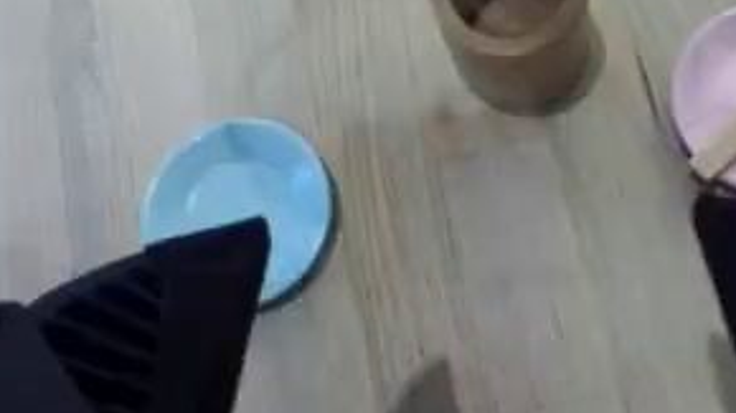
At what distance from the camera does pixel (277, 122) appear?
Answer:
It's about 399 mm away.
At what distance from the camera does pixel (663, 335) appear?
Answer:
It's about 344 mm away.
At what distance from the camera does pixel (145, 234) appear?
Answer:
It's about 391 mm away.
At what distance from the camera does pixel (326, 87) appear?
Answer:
It's about 399 mm away.
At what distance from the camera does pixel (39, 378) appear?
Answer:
It's about 139 mm away.
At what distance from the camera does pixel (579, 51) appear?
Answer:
It's about 349 mm away.
